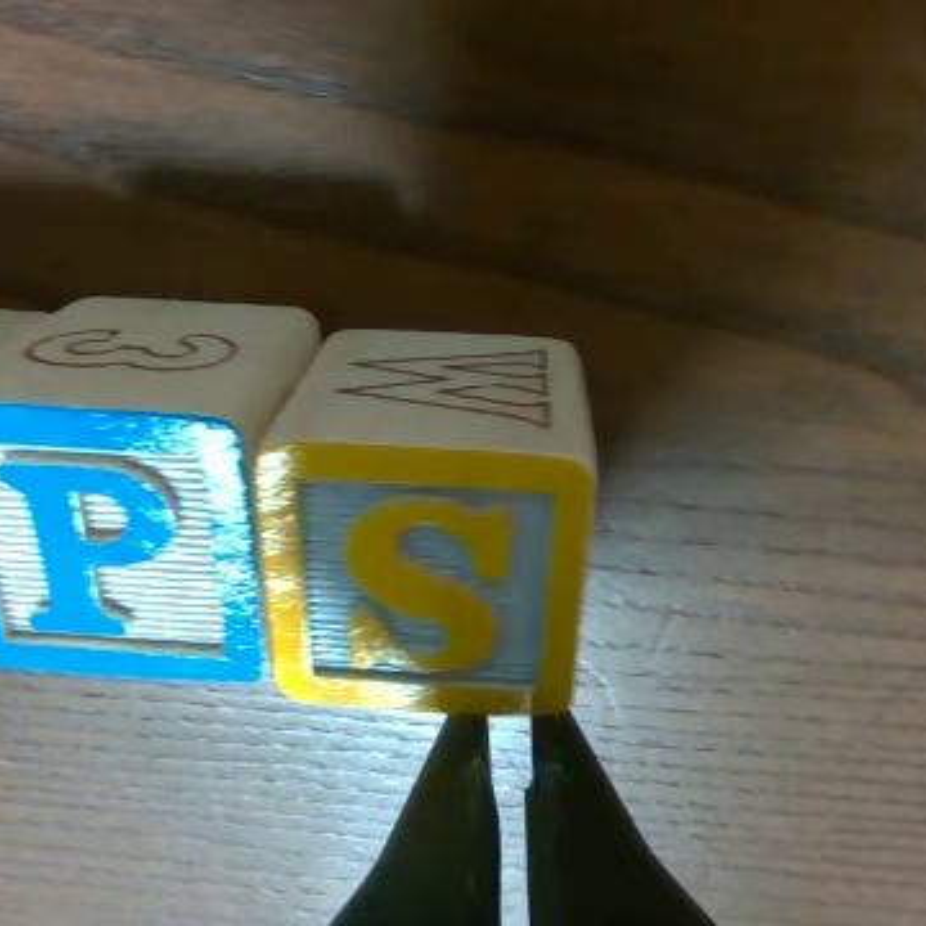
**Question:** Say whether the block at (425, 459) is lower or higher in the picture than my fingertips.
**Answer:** higher

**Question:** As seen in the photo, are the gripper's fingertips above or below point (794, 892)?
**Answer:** above

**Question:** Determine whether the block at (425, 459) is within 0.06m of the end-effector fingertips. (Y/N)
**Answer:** Y

